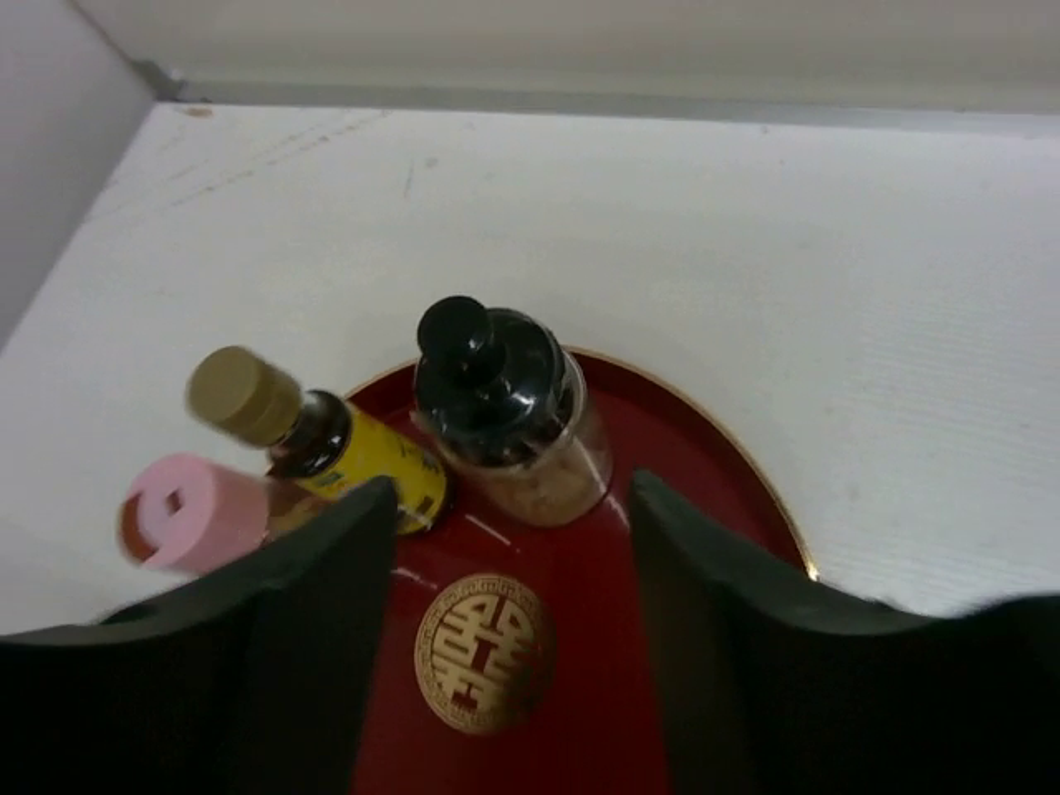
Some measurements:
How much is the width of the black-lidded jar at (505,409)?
6cm
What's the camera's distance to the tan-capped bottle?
24cm
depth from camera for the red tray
30cm
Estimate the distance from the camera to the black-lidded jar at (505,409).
23cm
